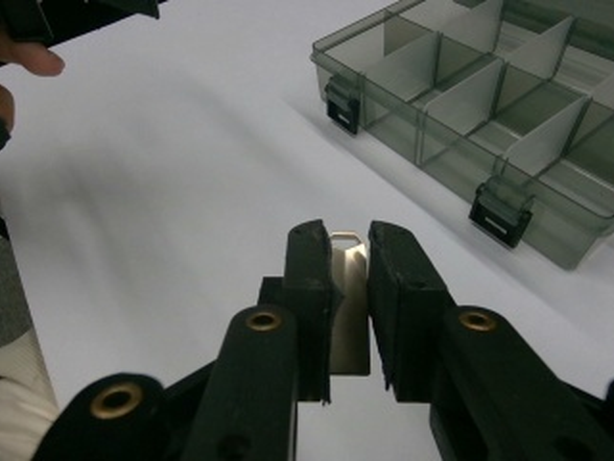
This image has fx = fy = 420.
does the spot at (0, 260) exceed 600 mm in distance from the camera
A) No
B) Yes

B

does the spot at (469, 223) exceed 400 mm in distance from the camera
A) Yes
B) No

B

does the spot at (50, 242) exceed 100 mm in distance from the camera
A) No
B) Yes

B

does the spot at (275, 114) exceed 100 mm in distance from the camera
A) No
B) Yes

B

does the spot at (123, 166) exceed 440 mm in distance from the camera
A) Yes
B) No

B

